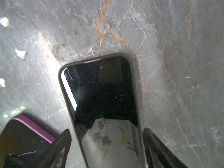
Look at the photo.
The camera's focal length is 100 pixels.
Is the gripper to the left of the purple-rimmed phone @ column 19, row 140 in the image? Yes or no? No
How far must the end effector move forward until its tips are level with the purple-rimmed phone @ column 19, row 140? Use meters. 0.010 m
